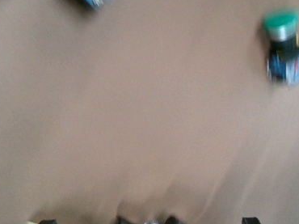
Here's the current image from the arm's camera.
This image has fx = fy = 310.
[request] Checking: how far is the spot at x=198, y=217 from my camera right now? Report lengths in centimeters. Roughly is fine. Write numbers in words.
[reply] thirty-seven centimetres
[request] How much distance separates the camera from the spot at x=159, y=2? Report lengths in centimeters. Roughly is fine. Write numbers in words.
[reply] twenty-seven centimetres
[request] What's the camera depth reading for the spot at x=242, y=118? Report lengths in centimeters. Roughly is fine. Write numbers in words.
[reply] thirty-six centimetres
